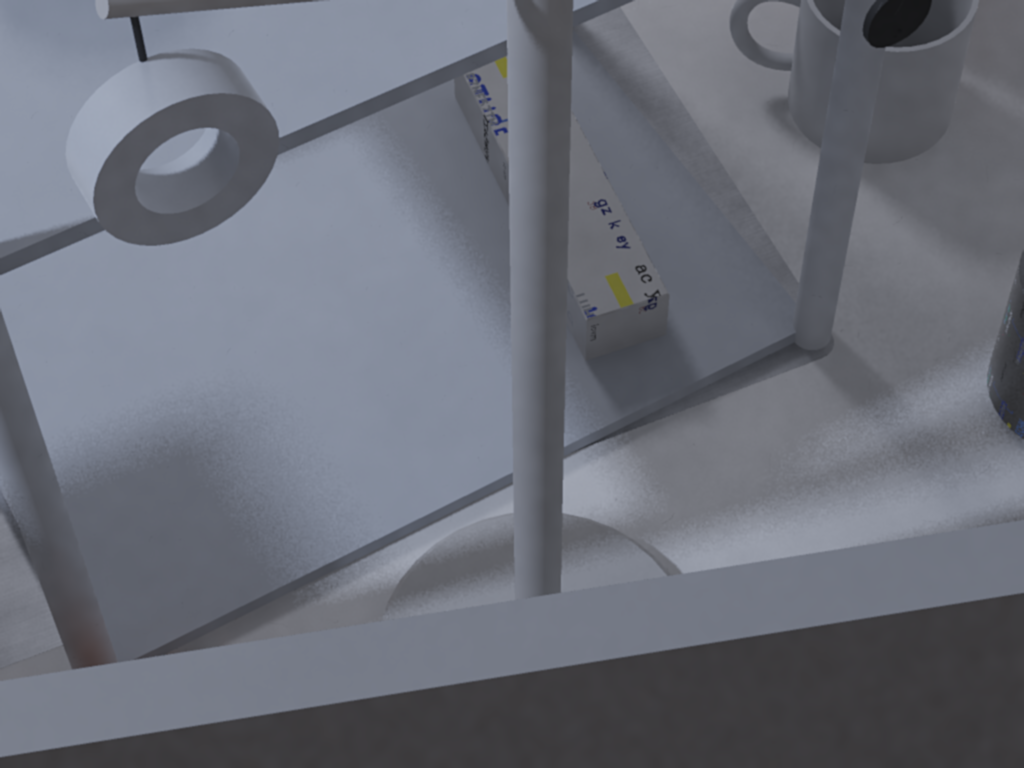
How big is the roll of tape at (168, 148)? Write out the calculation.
Actual span: about 5.5 cm
Edge pixels: (88, 202), (255, 91)
Span in pixels = sqrt((255 - 88)^2 + (202 - 91)^2) = 201 px
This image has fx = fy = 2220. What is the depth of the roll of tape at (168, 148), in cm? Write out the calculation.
Depth = focal length * actual span / span in pixels = 2220 * 5.5 / 201 = 60.7 cm
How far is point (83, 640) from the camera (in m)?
0.98
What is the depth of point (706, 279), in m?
1.15
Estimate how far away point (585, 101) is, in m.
1.22
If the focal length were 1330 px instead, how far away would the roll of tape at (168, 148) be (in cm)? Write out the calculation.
Depth = focal length * actual span / span in pixels = 1330 * 5.5 / 201 = 36.4 cm
